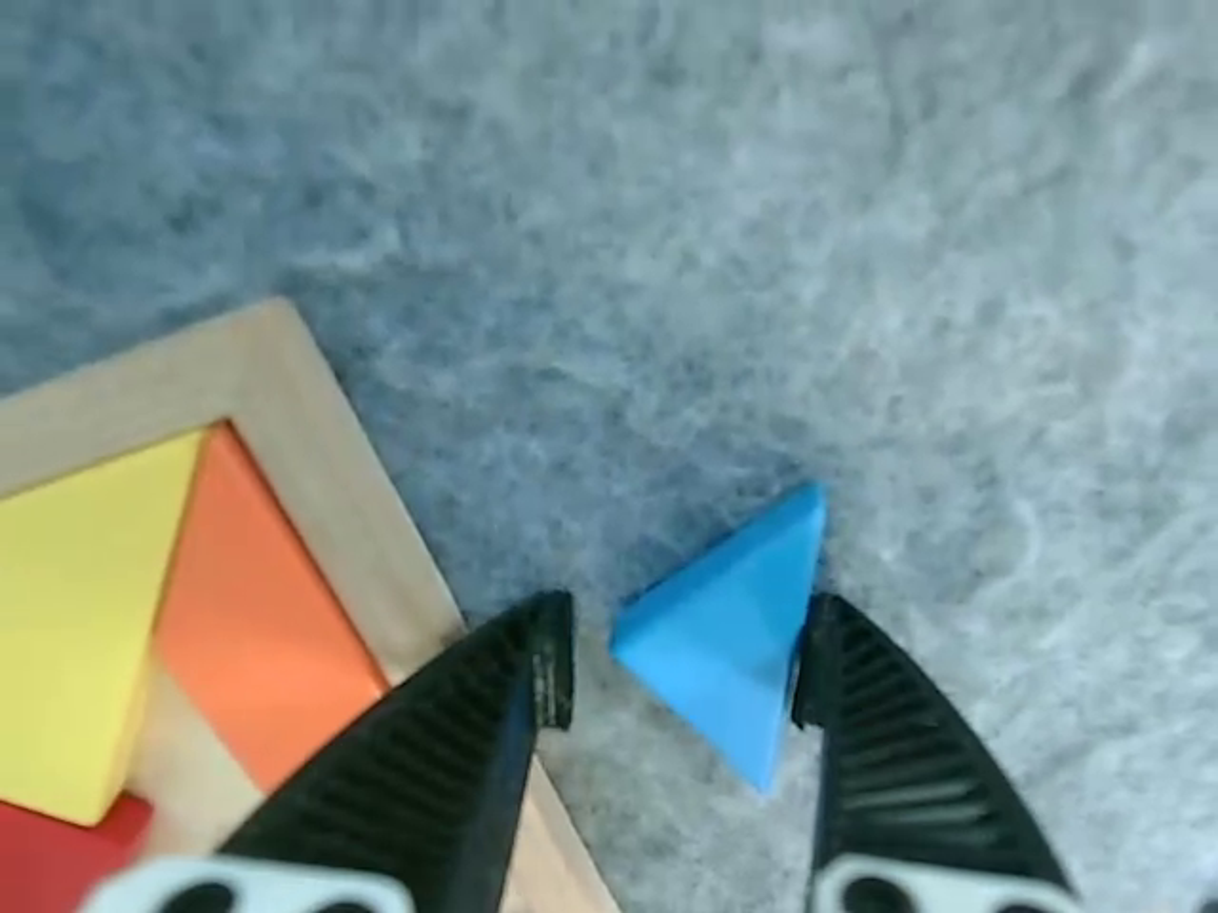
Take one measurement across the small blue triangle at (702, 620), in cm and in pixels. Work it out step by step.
Physical size ≈ 2.4 cm
Opposite edges: (624, 605), (797, 639)
Size in the image = √((797 − 624)² + (639 − 605)²) = 176 px
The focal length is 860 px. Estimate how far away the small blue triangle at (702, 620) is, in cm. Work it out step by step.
Depth = focal length × physical size / size in the image = 860 × 2.4 / 176 = 11.7 cm
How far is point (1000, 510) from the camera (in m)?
0.11
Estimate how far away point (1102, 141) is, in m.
0.09
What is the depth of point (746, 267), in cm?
9.7
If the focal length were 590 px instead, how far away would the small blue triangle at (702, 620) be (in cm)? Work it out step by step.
Depth = focal length × physical size / size in the image = 590 × 2.4 / 176 = 8.0 cm
